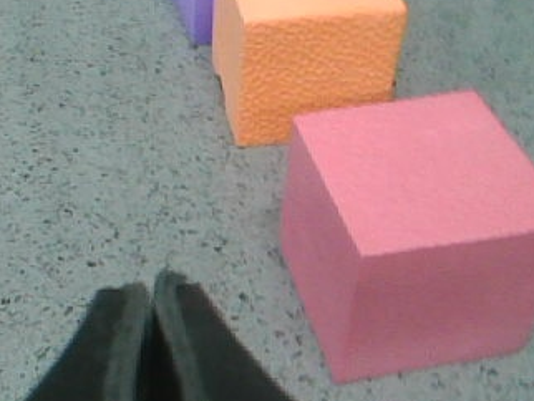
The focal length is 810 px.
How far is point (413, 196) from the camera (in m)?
0.221
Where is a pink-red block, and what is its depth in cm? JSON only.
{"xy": [428, 237], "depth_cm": 21.0}
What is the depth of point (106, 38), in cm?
38.8
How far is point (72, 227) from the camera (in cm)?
29.6
